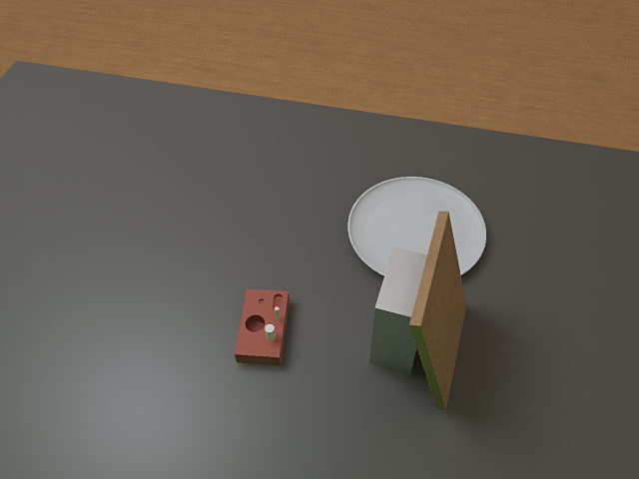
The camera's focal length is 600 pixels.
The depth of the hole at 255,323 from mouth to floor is 1.9 cm.
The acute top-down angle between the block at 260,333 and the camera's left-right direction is 85°.
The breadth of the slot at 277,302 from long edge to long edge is 1.3 cm.
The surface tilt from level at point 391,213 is 0°.
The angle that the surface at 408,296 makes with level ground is 0°.
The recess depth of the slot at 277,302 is 0.6 cm.
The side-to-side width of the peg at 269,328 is 1.3 cm.
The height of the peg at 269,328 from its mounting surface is 2.5 cm.
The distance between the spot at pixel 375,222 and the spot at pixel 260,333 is 28.0 cm.
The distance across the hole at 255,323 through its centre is 2.8 cm.
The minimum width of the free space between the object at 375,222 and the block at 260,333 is 12.7 cm.
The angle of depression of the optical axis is 53°.
